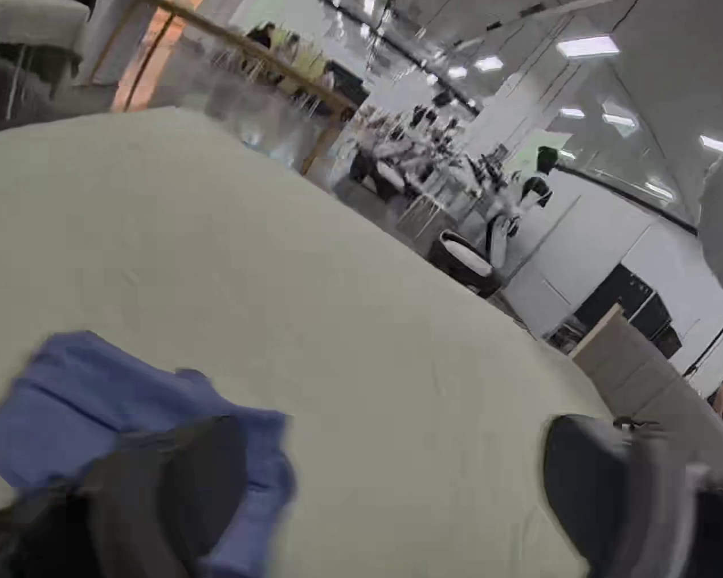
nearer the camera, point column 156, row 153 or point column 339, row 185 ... Point column 156, row 153.
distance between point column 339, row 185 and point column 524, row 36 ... 19.6 feet.
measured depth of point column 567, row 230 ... 10.0 feet.
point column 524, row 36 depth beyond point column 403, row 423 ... 15.1 feet.
